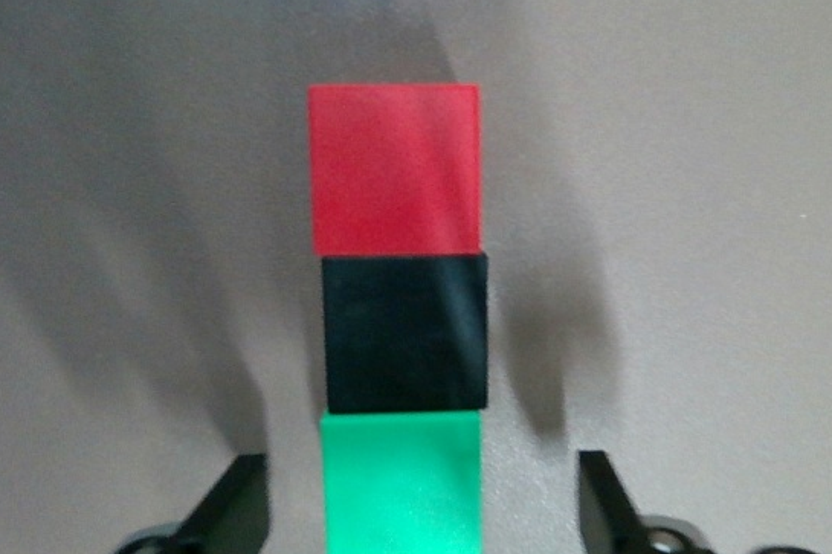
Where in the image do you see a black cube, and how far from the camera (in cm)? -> [405, 334], 12.9 cm
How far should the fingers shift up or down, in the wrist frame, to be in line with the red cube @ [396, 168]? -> 8.1 cm up.
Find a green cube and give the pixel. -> [405, 490]
